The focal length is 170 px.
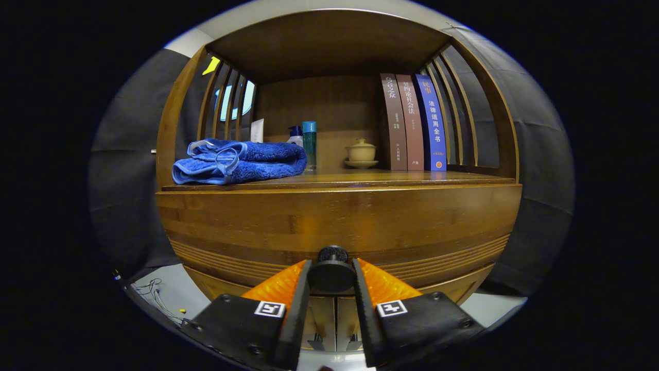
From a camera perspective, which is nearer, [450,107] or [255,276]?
[255,276]

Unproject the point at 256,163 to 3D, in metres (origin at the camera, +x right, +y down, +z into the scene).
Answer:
(-0.095, -0.041, 0.189)

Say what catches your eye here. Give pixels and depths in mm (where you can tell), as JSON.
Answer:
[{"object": "folded blue towel", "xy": [239, 163], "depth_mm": 155}, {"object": "countertop", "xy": [361, 179]}, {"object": "lidded cup", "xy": [361, 153], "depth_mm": 386}, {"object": "drawer", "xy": [334, 221], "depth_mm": 140}]

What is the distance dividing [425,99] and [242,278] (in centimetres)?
46.8

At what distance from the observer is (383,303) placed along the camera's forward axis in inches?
2.48

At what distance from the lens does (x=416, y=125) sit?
0.296 m

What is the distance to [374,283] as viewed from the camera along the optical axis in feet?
0.306

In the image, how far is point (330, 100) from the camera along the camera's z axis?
444mm

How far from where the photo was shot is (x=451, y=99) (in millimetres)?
243

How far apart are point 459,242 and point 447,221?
3.8cm

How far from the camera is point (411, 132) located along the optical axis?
0.301 m

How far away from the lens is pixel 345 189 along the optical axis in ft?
0.447

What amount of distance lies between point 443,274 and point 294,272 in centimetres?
15.9

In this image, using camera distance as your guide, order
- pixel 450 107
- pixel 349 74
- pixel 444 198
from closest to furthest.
pixel 444 198
pixel 450 107
pixel 349 74

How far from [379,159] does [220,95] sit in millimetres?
452

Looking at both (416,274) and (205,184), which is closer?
(416,274)

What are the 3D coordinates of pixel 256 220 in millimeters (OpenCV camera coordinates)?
(-71, 30, 141)

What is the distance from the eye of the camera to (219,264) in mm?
149
